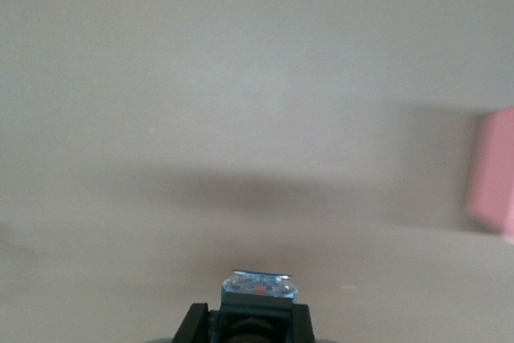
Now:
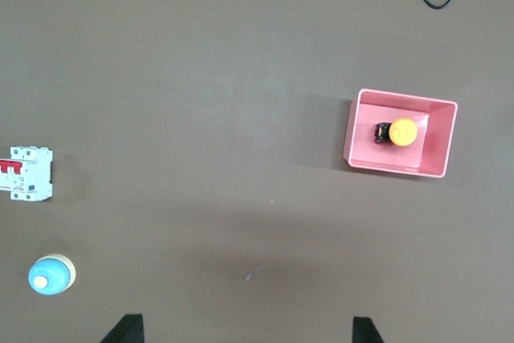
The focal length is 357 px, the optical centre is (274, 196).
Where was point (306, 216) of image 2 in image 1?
[408, 309]
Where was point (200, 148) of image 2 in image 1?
[226, 203]
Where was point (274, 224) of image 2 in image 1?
[356, 325]
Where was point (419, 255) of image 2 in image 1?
out of view
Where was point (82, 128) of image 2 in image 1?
[15, 176]
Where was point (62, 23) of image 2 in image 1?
out of view
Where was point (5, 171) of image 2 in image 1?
out of view
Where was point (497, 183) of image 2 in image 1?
out of view
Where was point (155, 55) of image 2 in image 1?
[139, 40]
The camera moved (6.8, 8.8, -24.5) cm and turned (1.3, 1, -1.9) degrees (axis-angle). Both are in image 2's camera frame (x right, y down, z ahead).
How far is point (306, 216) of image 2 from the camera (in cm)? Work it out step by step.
Same point in image 1: (408, 309)
Lens distortion: small
Corrected for the turn = (408, 309) rotated by (-1.3, -1, 1.9) degrees = (398, 322)
Shift in y = 322 - 216 = 106 px
Pixels from centre = 322 - 196 = 126 px
Depth = (focal length · move down - pixels from centre · move ahead) / shift = (357 · 8.8 - 126 · (-24.5)) / 106 = (3141.6 - (-3087)) / 106 = 6228.6 / 106 = 58.8 cm
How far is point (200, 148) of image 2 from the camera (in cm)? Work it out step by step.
Same point in image 1: (226, 203)
Lens distortion: small
Corrected for the turn = (226, 203) rotated by (-1.3, -1, 1.9) degrees = (219, 209)
Shift in y = 209 - 148 = 61 px
Pixels from centre = 209 - 196 = 13 px
Depth = (focal length · move down - pixels from centre · move ahead) / shift = (357 · 8.8 - 13 · (-24.5)) / 61 = (3141.6 - (-318.5)) / 61 = 3460.1 / 61 = 56.7 cm
